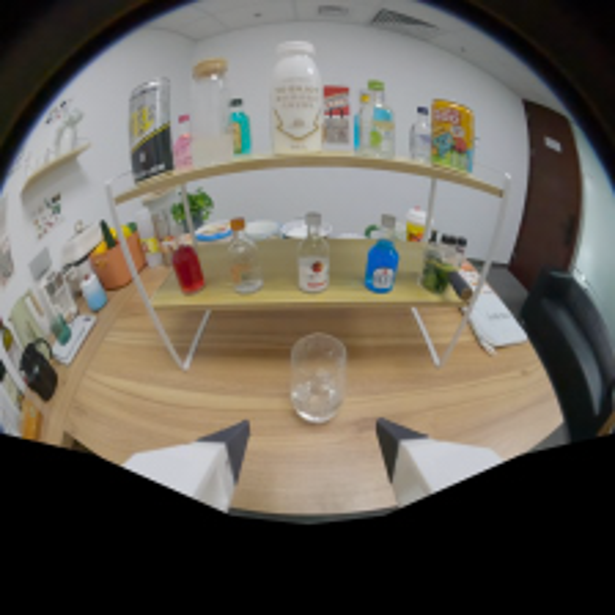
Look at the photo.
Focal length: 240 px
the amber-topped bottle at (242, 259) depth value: 0.275 m.
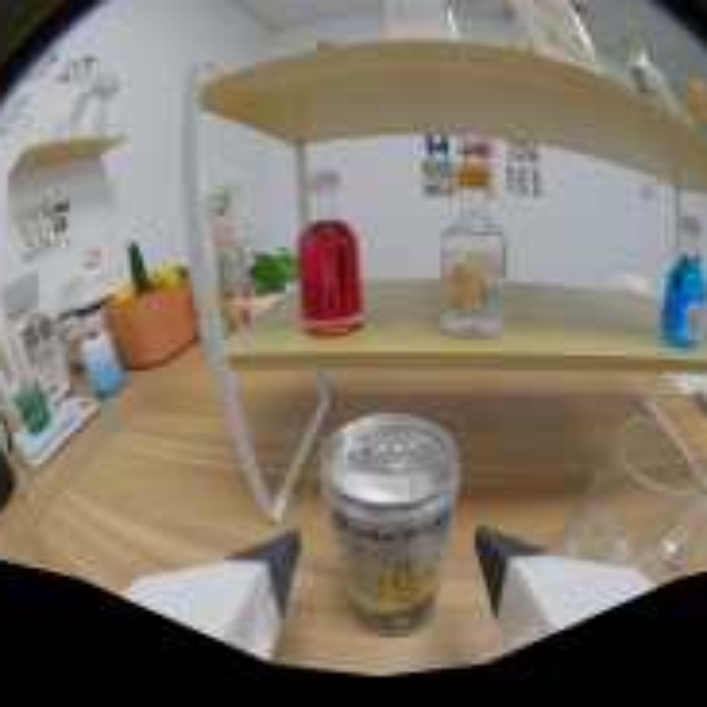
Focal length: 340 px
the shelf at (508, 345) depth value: 0.173 m.
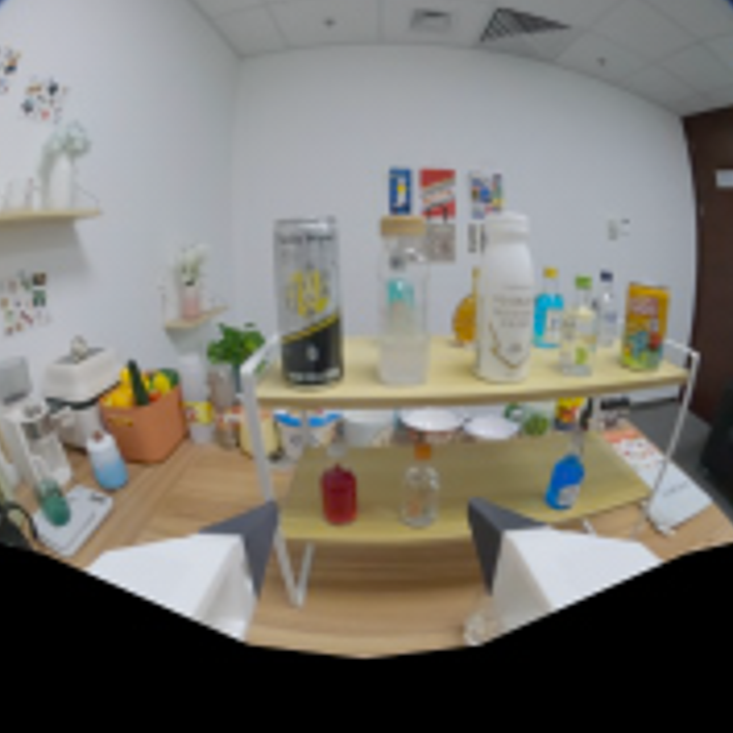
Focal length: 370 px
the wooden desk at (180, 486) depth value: 0.649 m.
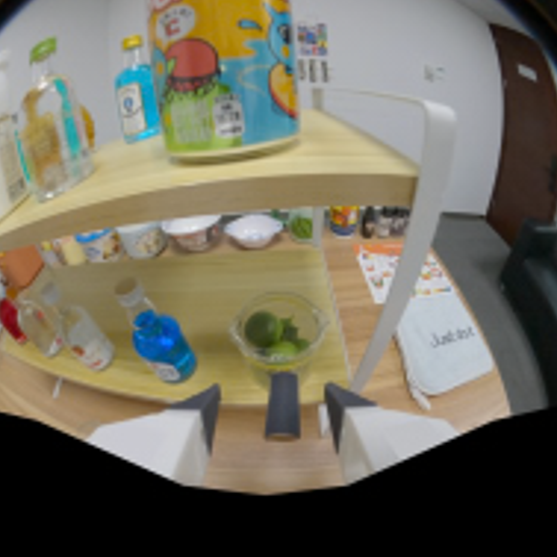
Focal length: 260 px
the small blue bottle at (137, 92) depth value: 0.127 m.
